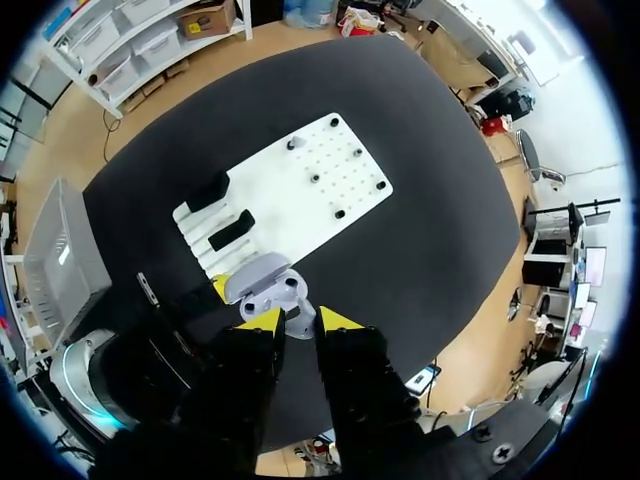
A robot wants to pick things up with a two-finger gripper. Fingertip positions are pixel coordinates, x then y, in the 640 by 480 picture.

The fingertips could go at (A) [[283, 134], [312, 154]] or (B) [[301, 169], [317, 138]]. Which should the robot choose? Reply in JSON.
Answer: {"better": "A", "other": "slips"}

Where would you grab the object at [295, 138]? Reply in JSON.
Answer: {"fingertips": [[281, 132], [307, 164]]}

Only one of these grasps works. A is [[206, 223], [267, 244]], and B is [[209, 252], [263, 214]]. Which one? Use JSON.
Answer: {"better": "B", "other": "blocked"}

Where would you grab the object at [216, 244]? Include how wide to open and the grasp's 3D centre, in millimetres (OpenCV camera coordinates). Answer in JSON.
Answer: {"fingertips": [[210, 250], [260, 213]], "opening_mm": 84, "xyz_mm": [-95, -2, 264]}

